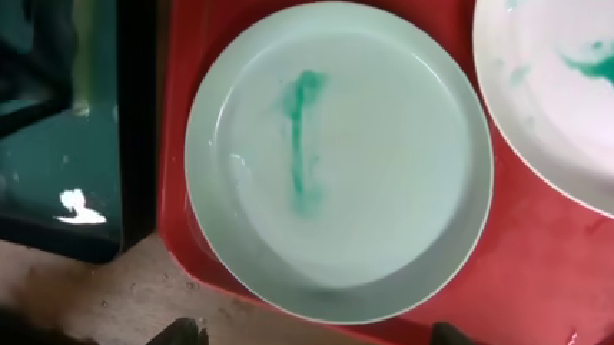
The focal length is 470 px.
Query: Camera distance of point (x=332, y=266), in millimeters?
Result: 297
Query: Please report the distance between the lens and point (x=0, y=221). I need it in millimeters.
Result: 390
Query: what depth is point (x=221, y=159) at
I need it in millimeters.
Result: 314
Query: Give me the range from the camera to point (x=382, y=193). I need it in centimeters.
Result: 28.0
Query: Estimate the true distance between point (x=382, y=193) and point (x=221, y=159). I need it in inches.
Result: 4.4
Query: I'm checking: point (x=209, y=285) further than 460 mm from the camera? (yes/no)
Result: no
